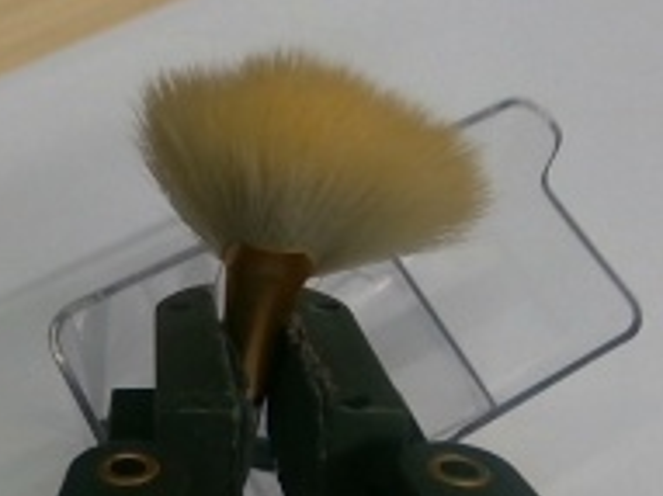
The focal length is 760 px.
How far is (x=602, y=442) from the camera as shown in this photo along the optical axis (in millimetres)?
273

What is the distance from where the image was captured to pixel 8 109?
0.28m

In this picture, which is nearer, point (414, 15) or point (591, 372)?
point (591, 372)

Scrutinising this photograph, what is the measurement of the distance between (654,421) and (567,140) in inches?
4.41

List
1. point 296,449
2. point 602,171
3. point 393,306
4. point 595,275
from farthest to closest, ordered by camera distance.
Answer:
1. point 602,171
2. point 595,275
3. point 393,306
4. point 296,449

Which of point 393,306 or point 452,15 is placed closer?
point 393,306

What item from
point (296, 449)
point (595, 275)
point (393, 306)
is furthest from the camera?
point (595, 275)

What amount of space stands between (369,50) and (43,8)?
0.14m

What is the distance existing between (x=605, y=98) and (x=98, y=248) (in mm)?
213

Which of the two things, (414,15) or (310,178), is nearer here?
(310,178)

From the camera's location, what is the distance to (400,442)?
0.265ft

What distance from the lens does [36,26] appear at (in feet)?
1.05

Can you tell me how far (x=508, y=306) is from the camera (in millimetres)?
287

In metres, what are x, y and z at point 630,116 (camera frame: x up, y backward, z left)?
(0.052, -0.335, -0.116)

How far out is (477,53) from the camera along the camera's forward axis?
1.089 ft

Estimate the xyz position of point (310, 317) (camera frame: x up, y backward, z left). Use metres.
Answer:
(-0.010, -0.106, 0.003)

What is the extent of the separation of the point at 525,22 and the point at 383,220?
0.896ft

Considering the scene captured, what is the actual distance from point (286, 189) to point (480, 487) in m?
0.04

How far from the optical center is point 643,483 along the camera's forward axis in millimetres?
271

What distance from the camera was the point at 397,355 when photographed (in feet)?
0.88

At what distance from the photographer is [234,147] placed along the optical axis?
0.304 feet

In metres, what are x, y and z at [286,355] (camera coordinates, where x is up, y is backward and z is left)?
(-0.014, -0.099, 0.006)

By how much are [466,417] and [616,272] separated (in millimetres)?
84
